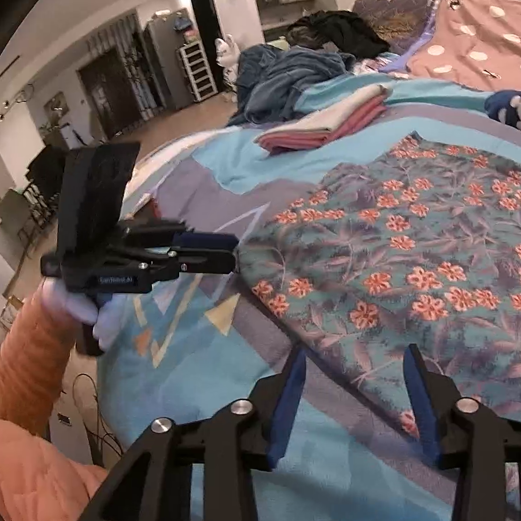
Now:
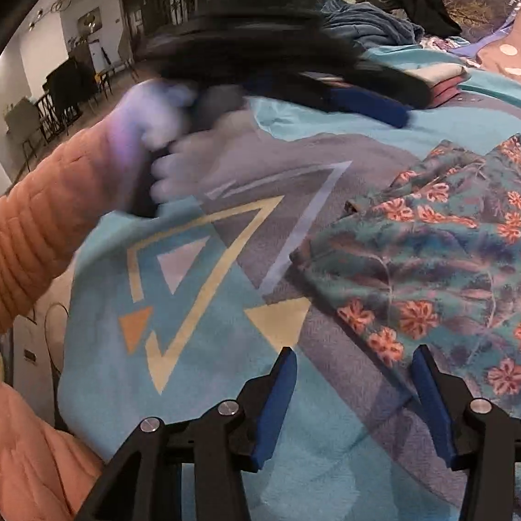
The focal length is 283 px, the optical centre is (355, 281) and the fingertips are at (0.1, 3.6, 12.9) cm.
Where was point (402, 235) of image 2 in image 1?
[287, 231]
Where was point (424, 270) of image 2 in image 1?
[302, 250]
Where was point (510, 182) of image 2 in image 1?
[388, 175]
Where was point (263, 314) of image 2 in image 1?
[214, 311]
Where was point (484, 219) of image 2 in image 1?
[357, 206]
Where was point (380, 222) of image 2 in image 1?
[273, 226]
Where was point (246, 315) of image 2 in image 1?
[204, 315]
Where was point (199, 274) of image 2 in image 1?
[177, 299]
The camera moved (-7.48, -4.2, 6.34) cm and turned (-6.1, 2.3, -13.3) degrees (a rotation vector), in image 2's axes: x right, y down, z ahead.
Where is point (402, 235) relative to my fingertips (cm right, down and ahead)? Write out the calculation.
Same point in image 1: (287, 231)
Lens distortion: small
Without the rotation = (287, 231) rotated by (6.1, -2.3, 13.3) degrees = (290, 182)
Parallax in x = 290 - 402 = -112 px
Pixels from centre = 290 - 355 = -65 px
Depth = (focal length * move right - pixels from centre * move ahead) / parallax = (283 * (-7.48) - (-65) * 6.34) / (-112) = (-2116.84 - (-412.1)) / (-112) = -1704.74 / (-112) = 15.2 cm
Right of the camera = (x - centre x) * depth / focal length = (402 - 355) * 15.2 / 283 = 2.5 cm
Down from the camera = (y - centre y) * depth / focal length = (235 - 281) * 15.2 / 283 = -2.5 cm
From the fingertips = (right, down, depth) - fingertips = (2.5, -2.5, 15.2) - (0.1, 3.6, 12.9) = (2.4, -6.1, 2.3) cm
If I closed now, would that point be between the fingertips? no
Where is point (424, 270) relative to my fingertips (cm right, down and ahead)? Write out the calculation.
Same point in image 1: (302, 250)
Lens distortion: small
Without the rotation = (302, 250) rotated by (6.1, -2.3, 13.3) degrees = (301, 206)
Parallax in x = 301 - 424 = -123 px
Pixels from centre = 301 - 355 = -54 px
Depth = (focal length * move right - pixels from centre * move ahead) / parallax = (283 * (-7.48) - (-54) * 6.34) / (-123) = (-2116.84 - (-342.36)) / (-123) = -1774.48 / (-123) = 14.4 cm
Right of the camera = (x - centre x) * depth / focal length = (424 - 355) * 14.4 / 283 = 3.5 cm
Down from the camera = (y - centre y) * depth / focal length = (270 - 281) * 14.4 / 283 = -0.6 cm
From the fingertips = (right, down, depth) - fingertips = (3.5, -0.6, 14.4) - (0.1, 3.6, 12.9) = (3.4, -4.2, 1.5) cm
If I closed now, would that point be between the fingertips? no
